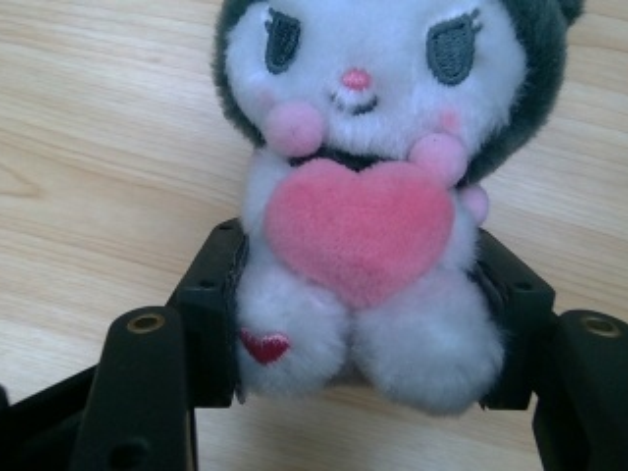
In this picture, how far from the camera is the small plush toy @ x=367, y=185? From where the picture was taken, the small plush toy @ x=367, y=185 is about 6.6 centimeters away.
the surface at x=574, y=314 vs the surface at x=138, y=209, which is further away Of the two, the surface at x=574, y=314 and the surface at x=138, y=209, the farther is the surface at x=138, y=209.
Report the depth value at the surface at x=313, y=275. From where the picture was taken, the surface at x=313, y=275 is about 6.9 centimeters away.
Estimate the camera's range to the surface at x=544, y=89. The surface at x=544, y=89 has a depth from the camera of 6.8 centimeters.
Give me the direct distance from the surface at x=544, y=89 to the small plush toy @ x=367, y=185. The surface at x=544, y=89 and the small plush toy @ x=367, y=185 are 3.3 centimeters apart.
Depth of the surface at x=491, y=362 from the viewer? The surface at x=491, y=362 has a depth from the camera of 7.0 centimeters.
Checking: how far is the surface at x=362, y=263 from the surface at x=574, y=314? The distance separating the surface at x=362, y=263 and the surface at x=574, y=314 is roughly 4.0 centimeters.
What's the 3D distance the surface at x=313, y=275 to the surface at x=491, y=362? The straight-line distance between the surface at x=313, y=275 and the surface at x=491, y=362 is 3.3 centimeters.
